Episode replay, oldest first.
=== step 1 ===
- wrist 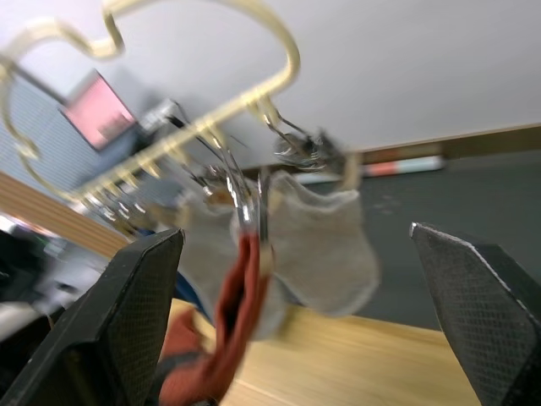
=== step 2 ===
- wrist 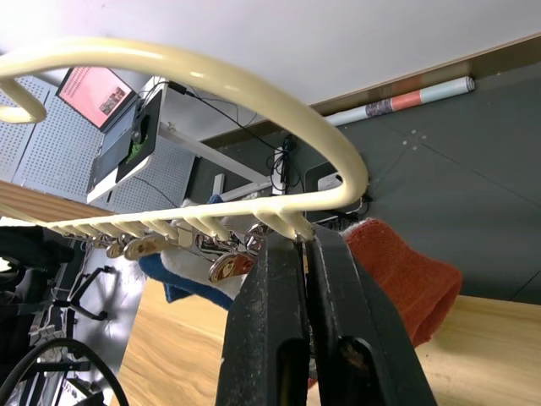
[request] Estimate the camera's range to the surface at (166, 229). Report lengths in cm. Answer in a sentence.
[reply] The camera sees the surface at (166, 229) at a depth of 11.0 centimetres.
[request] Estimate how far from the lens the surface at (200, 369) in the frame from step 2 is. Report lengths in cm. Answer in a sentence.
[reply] The scene depth at the surface at (200, 369) in the frame from step 2 is 47.1 centimetres.
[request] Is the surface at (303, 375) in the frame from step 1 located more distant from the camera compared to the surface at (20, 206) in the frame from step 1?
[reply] No
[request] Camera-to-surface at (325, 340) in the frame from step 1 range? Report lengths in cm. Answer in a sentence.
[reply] The depth of the surface at (325, 340) in the frame from step 1 is 34.7 centimetres.
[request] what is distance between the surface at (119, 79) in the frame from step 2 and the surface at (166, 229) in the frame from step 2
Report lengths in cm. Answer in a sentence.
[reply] The Euclidean distance from the surface at (119, 79) in the frame from step 2 to the surface at (166, 229) in the frame from step 2 measures 134.5 centimetres.
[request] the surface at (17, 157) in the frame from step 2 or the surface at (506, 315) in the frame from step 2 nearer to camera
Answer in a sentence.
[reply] Looking at the surface at (17, 157) in the frame from step 2 and the surface at (506, 315) in the frame from step 2, what sits nearer the lens is the surface at (506, 315) in the frame from step 2.
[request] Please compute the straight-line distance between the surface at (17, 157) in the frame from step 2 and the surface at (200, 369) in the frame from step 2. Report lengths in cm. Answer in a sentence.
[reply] Taking depth into account, the surface at (17, 157) in the frame from step 2 and the surface at (200, 369) in the frame from step 2 are 146.3 centimetres apart.
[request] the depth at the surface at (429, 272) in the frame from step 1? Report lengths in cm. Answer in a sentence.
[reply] The z-distance from the camera to the surface at (429, 272) in the frame from step 1 is 9.4 centimetres.
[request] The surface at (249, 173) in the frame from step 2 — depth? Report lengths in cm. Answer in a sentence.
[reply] The z-distance from the camera to the surface at (249, 173) in the frame from step 2 is 139.2 centimetres.
